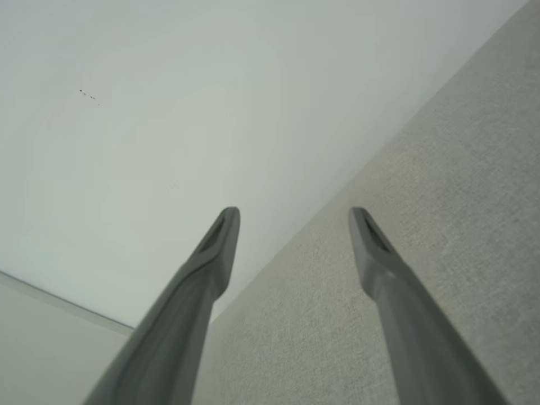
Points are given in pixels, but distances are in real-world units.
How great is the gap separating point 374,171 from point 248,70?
0.34 metres

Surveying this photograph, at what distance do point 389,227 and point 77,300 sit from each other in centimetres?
111.9

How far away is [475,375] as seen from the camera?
0.05 m

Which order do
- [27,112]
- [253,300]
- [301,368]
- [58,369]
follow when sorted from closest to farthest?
[301,368] < [253,300] < [27,112] < [58,369]

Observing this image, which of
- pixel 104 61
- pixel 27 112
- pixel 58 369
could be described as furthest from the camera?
pixel 58 369

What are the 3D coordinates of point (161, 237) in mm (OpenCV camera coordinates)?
(-306, 98, 801)

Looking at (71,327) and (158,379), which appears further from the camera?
(71,327)

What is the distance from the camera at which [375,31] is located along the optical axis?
48.8cm

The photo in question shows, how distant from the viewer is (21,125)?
0.67 m

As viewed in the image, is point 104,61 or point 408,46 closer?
point 408,46

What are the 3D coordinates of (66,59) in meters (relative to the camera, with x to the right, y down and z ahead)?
(-0.424, -0.299, 0.583)

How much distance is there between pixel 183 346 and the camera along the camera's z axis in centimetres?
6.4

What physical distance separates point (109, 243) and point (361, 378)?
827 mm

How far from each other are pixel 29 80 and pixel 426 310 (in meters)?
0.84

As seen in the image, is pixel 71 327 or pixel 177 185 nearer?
pixel 177 185

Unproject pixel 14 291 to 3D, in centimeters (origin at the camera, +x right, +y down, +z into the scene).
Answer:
(-84.8, 29.5, 93.8)

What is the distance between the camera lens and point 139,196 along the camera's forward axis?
0.74 m

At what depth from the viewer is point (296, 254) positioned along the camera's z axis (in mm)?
449

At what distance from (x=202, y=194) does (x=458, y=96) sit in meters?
0.58

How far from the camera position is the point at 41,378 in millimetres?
820

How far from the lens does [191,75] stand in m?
0.57

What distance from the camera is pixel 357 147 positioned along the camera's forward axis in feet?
1.98

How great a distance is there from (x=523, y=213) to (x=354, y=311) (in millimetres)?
160
